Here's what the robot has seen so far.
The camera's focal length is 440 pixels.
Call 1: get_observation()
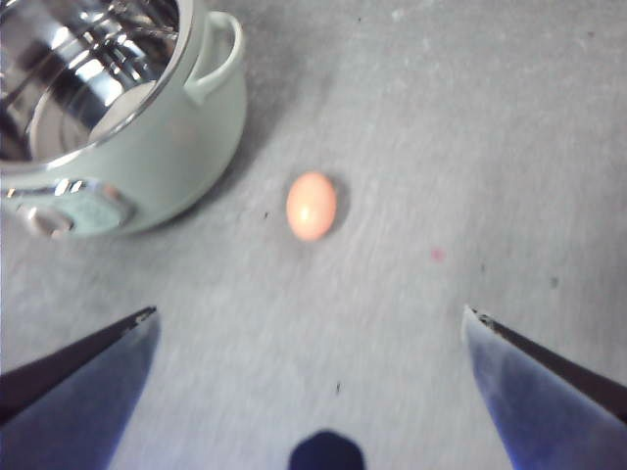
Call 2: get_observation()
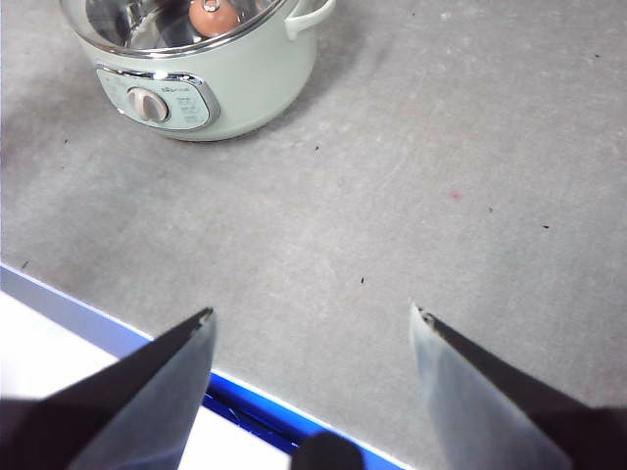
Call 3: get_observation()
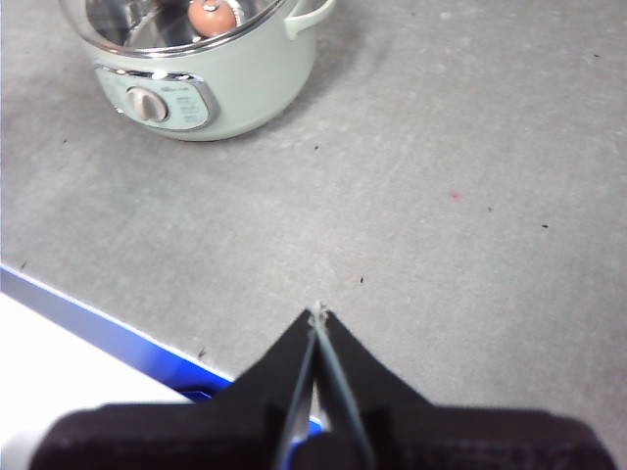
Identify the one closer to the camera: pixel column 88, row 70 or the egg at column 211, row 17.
the egg at column 211, row 17

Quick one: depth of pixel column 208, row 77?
~400mm

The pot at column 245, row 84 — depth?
~424mm

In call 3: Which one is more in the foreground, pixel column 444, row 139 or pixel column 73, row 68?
pixel column 444, row 139

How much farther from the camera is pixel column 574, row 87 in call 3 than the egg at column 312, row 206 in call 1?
130mm

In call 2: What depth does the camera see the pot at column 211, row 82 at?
~405mm

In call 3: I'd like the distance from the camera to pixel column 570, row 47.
~519mm

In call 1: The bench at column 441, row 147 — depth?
~397mm

